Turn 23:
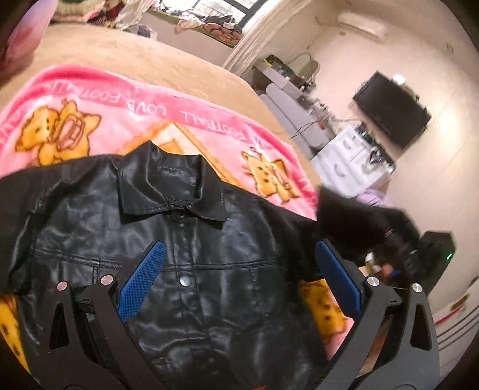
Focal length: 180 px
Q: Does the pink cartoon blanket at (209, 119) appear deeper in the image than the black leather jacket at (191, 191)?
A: yes
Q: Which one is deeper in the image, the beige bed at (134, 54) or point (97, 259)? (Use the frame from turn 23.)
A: the beige bed at (134, 54)
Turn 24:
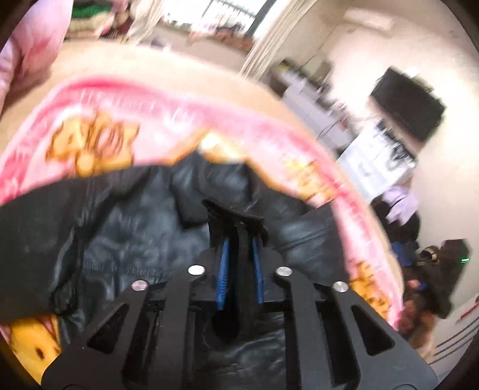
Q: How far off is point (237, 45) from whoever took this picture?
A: 2036 mm
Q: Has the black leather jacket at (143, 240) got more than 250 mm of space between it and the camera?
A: no
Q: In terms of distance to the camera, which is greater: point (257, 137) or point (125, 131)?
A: point (257, 137)
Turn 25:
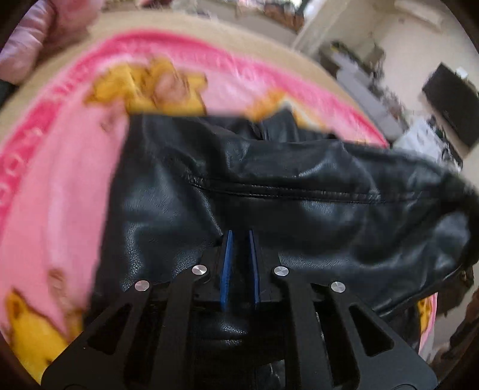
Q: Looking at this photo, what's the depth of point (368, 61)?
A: 1645 mm
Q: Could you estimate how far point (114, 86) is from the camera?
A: 191 mm
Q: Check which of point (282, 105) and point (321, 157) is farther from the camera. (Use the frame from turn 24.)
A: point (282, 105)
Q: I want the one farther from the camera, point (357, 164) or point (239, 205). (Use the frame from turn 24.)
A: point (357, 164)
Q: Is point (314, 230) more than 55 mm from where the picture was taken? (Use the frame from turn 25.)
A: yes
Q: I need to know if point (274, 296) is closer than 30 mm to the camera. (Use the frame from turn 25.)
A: no
